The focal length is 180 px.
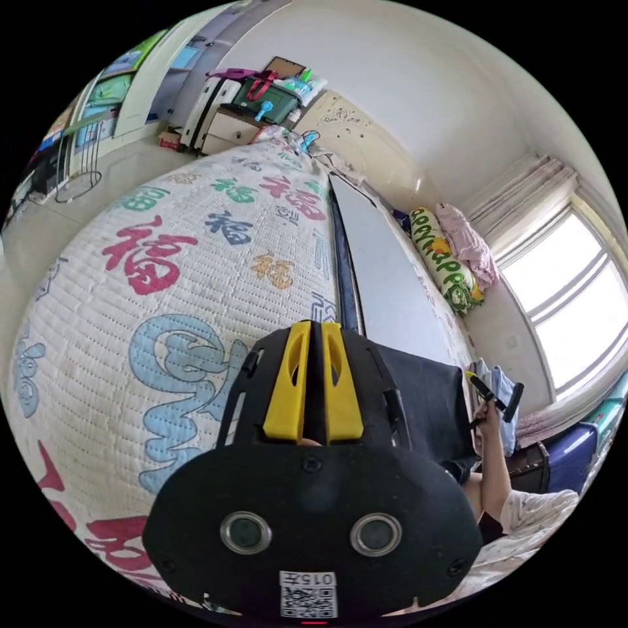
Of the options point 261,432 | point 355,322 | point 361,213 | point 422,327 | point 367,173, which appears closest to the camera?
point 261,432

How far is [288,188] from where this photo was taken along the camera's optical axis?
46.1cm

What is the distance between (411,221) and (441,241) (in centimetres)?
42.4

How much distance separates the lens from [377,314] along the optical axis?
1.140ft

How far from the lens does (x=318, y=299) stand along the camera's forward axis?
28.1 cm

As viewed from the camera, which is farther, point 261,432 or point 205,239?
point 205,239

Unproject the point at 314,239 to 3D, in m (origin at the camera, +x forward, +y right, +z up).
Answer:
(0.367, -0.002, 0.169)

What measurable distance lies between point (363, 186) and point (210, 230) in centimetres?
168.8

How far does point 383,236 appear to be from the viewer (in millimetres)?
699

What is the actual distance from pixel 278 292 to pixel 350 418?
0.201m

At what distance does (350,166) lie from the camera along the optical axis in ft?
4.002

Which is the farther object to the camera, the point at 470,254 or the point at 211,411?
the point at 470,254

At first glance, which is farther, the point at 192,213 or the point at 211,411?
the point at 192,213

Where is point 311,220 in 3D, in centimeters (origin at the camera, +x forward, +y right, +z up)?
(41.4, -1.0, 24.6)

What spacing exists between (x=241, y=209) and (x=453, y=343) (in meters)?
0.927

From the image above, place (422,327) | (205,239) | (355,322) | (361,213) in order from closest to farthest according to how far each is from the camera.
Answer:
(205,239) < (355,322) < (422,327) < (361,213)

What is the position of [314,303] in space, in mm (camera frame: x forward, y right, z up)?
(271, -1, 24)

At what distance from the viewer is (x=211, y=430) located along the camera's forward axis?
12.7 centimetres

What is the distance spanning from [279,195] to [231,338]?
0.401 m

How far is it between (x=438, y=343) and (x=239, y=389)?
0.610 m

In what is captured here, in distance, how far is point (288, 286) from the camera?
25.7cm

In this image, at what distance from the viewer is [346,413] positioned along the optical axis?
6.6 centimetres

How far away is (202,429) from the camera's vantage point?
12.3 centimetres
